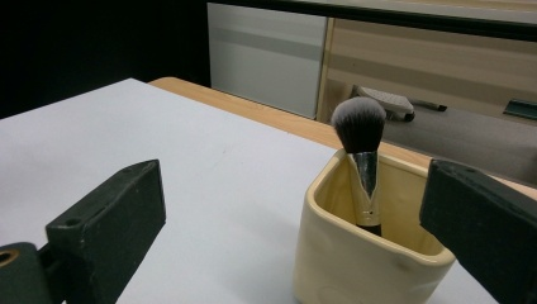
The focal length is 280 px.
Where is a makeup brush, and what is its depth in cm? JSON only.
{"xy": [359, 117], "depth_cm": 18.0}
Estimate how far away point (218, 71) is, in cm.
187.0
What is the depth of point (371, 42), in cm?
125.5
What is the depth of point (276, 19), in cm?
145.5
